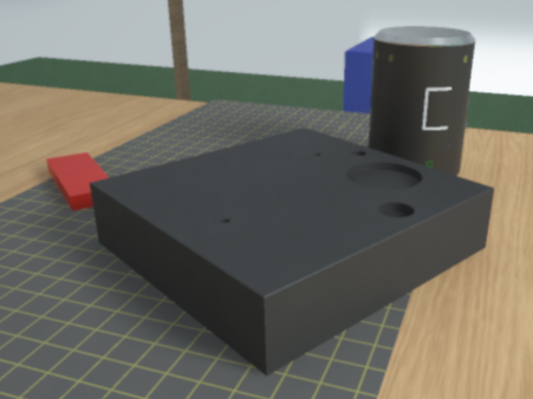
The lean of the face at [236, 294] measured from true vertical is 0 degrees.
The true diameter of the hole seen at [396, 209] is 0.8 inches.
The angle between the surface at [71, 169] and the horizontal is 0 degrees.
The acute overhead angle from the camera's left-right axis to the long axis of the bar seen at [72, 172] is 62 degrees.
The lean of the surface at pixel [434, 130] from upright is 0 degrees.
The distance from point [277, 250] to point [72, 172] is 9.3 inches.
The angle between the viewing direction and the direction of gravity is 66 degrees.
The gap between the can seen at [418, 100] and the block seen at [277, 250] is 1.3 inches.
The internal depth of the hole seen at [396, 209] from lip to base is 0.2 inches.
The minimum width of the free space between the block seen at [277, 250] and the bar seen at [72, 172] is 2.0 inches.
